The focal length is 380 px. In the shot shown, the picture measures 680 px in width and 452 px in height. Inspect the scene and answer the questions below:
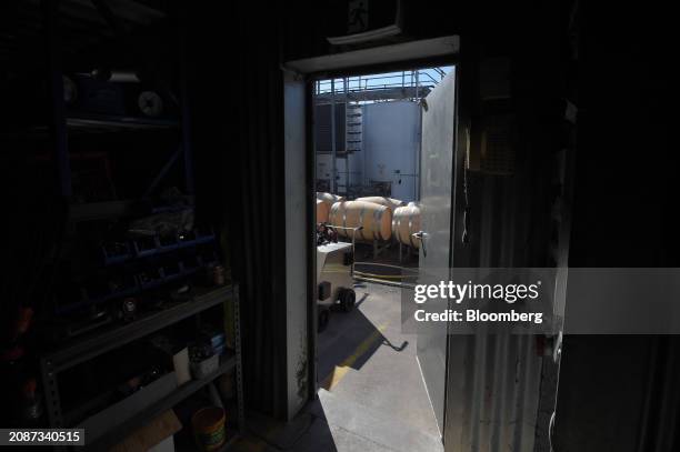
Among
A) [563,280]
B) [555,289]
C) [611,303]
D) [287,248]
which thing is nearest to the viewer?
[611,303]

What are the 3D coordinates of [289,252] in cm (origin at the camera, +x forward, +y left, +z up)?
(305, 41, -22)

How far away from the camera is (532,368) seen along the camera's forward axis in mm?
2303

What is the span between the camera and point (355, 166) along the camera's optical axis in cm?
1554

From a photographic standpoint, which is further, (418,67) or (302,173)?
(302,173)

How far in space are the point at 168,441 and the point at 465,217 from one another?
2.43m

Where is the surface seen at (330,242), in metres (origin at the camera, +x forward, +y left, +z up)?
(6.04, 0.15, -0.27)

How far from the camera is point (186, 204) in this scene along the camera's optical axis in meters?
2.77

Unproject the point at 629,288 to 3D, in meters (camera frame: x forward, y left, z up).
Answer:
(1.25, -0.95, -0.20)

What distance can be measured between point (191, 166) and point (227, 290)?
38.5 inches

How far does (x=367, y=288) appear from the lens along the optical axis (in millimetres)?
6793

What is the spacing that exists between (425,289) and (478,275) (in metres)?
1.41

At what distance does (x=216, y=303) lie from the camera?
2.80m

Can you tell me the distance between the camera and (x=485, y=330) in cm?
241

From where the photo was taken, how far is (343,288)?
5621mm

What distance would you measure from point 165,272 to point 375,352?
2790 mm

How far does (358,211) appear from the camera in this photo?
9.01 metres

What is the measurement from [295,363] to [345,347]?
148cm

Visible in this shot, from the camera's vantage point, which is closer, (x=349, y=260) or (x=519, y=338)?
(x=519, y=338)

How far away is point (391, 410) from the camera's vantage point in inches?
137

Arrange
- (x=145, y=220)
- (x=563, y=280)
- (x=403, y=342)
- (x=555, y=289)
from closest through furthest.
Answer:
(x=563, y=280) → (x=555, y=289) → (x=145, y=220) → (x=403, y=342)

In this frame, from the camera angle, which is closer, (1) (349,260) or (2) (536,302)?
(2) (536,302)

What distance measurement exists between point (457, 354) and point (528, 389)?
0.45m
